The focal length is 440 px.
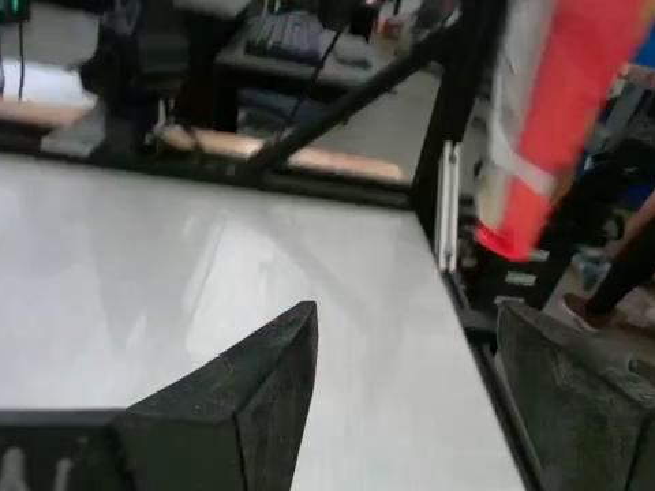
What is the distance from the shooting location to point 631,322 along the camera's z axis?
182.6 cm

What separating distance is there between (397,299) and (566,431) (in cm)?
33.4

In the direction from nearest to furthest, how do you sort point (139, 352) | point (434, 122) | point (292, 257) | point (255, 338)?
point (255, 338) < point (139, 352) < point (292, 257) < point (434, 122)

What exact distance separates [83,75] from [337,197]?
30.5cm

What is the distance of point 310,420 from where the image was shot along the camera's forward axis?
0.29 metres

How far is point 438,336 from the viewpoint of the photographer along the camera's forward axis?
1.212 feet

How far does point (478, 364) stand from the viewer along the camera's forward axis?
36.1cm

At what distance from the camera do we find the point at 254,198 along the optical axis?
1.743ft

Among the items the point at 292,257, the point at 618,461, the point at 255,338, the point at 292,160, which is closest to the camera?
the point at 618,461

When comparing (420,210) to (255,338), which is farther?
(420,210)

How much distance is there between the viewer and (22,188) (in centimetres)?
46.8

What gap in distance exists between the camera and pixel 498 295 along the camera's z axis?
62.2 centimetres

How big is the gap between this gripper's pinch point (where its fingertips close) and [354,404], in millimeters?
213

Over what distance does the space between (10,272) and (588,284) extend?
231.3cm

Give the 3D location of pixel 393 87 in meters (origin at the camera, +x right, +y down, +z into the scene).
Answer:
(0.075, -0.177, 0.492)

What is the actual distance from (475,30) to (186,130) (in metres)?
0.36

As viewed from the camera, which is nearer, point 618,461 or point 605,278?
point 618,461

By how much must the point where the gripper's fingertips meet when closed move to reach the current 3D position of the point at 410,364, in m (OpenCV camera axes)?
(0.044, 0.073, 0.230)

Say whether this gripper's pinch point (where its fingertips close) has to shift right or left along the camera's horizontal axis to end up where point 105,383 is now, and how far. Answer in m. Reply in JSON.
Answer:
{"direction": "left", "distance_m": 0.160}

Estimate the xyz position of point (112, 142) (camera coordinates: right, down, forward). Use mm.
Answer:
(-245, -118, 531)

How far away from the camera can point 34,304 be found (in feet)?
1.11

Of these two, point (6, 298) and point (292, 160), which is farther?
point (292, 160)

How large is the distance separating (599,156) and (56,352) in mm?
617

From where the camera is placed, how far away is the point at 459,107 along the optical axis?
492 mm

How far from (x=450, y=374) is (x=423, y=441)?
0.07 metres

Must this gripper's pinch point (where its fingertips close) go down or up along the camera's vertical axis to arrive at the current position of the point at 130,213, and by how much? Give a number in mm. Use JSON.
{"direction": "up", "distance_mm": 52}

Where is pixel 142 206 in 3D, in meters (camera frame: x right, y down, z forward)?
(-0.190, -0.040, 0.477)
